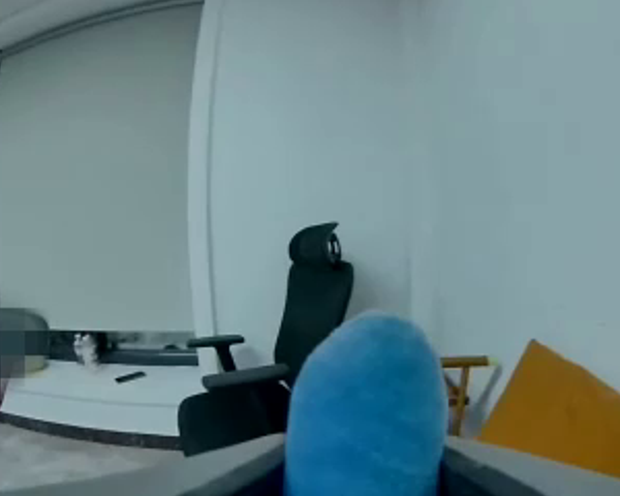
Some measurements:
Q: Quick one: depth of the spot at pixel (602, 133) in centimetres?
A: It's roughly 37 centimetres from the lens.
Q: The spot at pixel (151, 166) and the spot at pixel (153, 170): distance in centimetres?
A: Best guess: 3 centimetres.
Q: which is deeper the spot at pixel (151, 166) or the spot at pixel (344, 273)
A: The spot at pixel (151, 166), I'd say.
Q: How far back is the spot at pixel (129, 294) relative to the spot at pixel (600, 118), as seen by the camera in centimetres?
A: Looks like 126 centimetres.
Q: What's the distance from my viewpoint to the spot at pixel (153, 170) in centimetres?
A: Roughly 162 centimetres.
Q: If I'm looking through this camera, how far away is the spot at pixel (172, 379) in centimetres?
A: It's 157 centimetres away.
